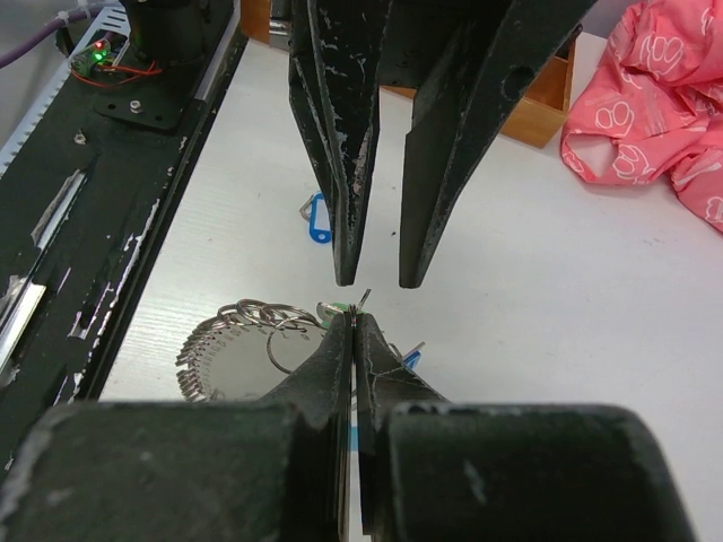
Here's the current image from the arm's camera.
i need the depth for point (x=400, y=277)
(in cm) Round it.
16 cm
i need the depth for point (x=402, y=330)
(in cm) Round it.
35 cm
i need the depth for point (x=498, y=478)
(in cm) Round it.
3 cm
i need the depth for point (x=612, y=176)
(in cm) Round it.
44 cm
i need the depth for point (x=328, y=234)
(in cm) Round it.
37 cm
